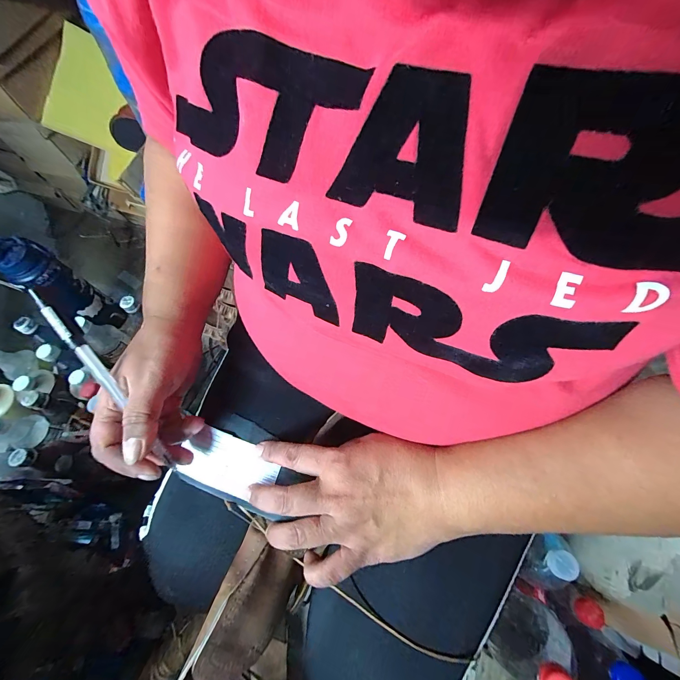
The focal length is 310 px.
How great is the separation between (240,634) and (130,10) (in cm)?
38.4

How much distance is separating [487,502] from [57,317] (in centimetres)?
31.2

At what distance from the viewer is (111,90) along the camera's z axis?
793mm

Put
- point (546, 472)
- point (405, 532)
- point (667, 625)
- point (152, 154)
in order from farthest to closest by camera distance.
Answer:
point (667, 625)
point (152, 154)
point (405, 532)
point (546, 472)

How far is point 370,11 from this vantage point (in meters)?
0.115

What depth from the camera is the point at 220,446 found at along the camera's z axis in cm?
27.5

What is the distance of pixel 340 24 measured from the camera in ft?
0.400

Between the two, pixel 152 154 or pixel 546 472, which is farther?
pixel 152 154

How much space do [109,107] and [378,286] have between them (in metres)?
1.059

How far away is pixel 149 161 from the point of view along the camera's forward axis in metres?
0.290

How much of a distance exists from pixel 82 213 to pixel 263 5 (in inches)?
48.92

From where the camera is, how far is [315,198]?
0.138 m

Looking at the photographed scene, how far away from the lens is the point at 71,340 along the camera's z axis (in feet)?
0.725

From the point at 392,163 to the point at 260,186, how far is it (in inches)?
2.45

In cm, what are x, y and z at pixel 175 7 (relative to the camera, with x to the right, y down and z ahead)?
(-7.5, -15.1, 14.1)

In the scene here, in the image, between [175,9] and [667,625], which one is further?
[667,625]

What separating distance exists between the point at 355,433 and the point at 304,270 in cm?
18.6

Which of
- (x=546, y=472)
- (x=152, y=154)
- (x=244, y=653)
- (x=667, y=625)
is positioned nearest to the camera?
(x=546, y=472)

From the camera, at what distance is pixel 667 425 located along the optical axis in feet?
0.556

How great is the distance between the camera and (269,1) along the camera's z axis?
12.5 cm

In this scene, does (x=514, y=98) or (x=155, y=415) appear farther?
(x=155, y=415)

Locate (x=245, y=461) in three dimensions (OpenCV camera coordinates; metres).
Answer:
(-0.082, 0.106, 0.271)

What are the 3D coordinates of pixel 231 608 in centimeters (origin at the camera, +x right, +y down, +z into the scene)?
(-7.6, 18.9, 21.9)
